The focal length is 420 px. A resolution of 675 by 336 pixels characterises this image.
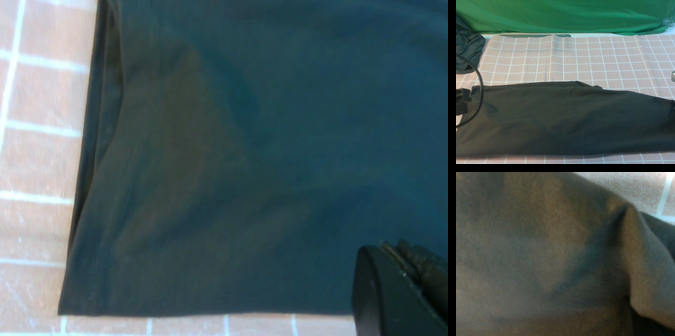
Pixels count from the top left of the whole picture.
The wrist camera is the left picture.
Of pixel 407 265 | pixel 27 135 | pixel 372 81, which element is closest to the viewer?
pixel 407 265

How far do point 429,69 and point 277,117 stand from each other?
0.446ft

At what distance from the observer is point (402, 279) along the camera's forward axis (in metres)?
0.096

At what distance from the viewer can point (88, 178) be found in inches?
10.27

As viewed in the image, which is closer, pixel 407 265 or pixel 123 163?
pixel 407 265

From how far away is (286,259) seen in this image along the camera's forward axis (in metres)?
0.286

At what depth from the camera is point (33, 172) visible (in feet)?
0.840

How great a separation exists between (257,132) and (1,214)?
0.168 m

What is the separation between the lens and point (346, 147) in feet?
1.011

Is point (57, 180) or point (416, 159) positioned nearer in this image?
point (57, 180)

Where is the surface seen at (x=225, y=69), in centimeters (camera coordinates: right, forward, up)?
(0.1, 29.2, 6.8)

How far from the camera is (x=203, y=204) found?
279 millimetres

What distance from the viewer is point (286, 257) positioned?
28.6 cm

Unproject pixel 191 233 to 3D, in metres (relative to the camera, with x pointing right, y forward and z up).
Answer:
(-0.021, 0.274, -0.043)

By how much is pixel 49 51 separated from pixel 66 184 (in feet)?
0.273

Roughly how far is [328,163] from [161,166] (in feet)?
0.389

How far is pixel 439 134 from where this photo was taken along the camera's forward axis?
0.330m

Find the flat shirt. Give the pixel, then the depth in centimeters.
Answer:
(280,140), 29.6 centimeters
